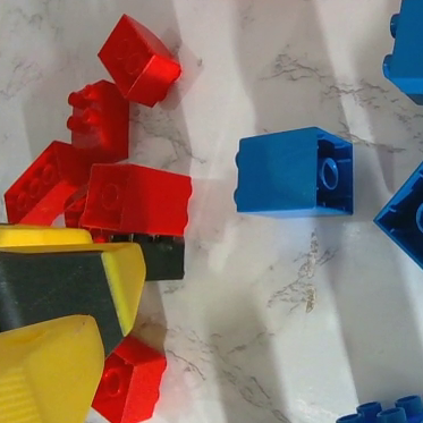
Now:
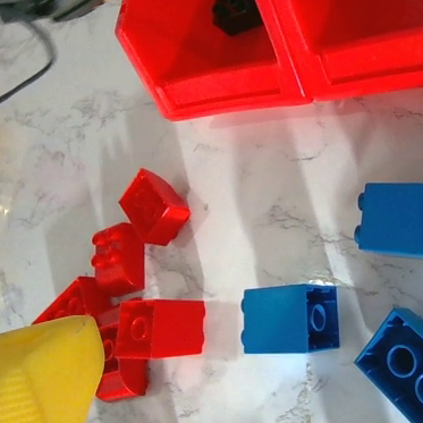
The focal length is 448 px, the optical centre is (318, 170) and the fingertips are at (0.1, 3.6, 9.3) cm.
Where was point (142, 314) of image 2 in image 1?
[115, 180]
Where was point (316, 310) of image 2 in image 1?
[328, 165]
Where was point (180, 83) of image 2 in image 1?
out of view
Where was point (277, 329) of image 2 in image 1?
[278, 182]
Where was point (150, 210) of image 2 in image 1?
[133, 61]
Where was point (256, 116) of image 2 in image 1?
out of view
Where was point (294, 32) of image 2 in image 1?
out of view
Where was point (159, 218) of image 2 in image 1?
[143, 69]
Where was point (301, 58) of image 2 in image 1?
out of view
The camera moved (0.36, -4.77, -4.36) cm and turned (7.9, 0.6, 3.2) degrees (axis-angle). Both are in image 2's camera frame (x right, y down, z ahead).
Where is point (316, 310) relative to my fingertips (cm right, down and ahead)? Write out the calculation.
Match in image 1: (328, 165)
Lens distortion: small
With the camera's turn undone = (328, 165) rotated by (-7.9, -0.6, -3.2) degrees = (325, 227)
Disparity in y = 227 - 310 = -83 px
Pixels from centre = 227 - 170 = 57 px
Depth = (focal length * move down - pixels from centre * move ahead) / disparity = (448 * (-4.77) - 57 * (-4.36)) / (-83) = (-2136.96 - (-248.52)) / (-83) = -1888.44 / (-83) = 22.8 cm
Right of the camera = (x - centre x) * depth / focal length = (316 - 318) * 22.8 / 448 = -0.1 cm
Down from the camera = (y - centre y) * depth / focal length = (310 - 170) * 22.8 / 448 = 7.1 cm
From the fingertips = (right, down, depth) - fingertips = (-0.1, 7.1, 22.8) - (0.1, 3.6, 9.3) = (-0.2, 3.5, 13.5) cm
Between the fingers? no
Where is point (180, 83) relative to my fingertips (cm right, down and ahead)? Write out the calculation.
Match in image 1: out of view, so can't triangulate
Estimated depth ~ 28.7 cm
Right of the camera = (x - centre x) * depth / focal length = (180 - 318) * 28.7 / 448 = -8.8 cm
Down from the camera = (y - centre y) * depth / focal length = (83 - 170) * 28.7 / 448 = -5.6 cm
From the fingertips = (right, down, depth) - fingertips = (-8.8, -5.6, 28.7) - (0.1, 3.6, 9.3) = (-8.9, -9.2, 19.4) cm
Between the fingers? no
